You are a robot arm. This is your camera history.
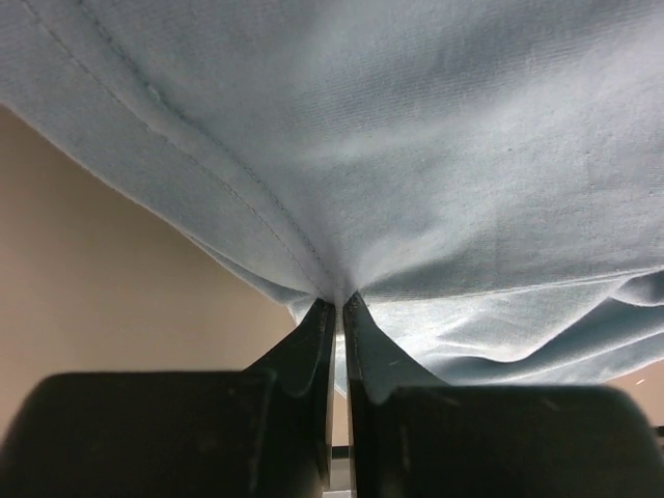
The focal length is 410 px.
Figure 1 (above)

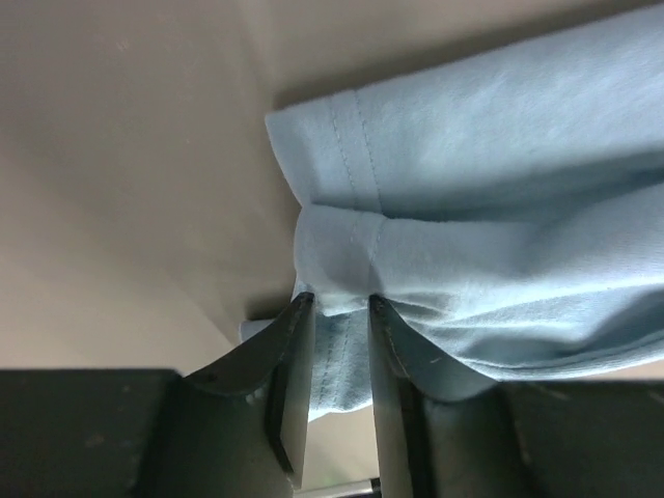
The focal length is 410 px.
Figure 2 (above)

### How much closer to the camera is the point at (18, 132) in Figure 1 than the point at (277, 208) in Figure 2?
3.4 cm

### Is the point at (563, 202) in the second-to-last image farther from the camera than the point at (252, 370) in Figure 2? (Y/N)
Y

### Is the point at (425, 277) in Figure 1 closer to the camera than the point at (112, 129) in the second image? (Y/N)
N

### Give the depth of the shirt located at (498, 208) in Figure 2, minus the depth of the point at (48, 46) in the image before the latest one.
4.4 cm

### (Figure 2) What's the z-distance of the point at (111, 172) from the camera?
approx. 11.2 cm

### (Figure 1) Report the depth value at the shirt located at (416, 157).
approx. 10.3 cm

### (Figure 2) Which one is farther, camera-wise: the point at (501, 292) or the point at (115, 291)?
the point at (115, 291)

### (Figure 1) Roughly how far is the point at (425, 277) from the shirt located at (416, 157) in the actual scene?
approx. 5.2 cm

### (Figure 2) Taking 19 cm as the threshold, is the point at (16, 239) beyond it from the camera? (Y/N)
N

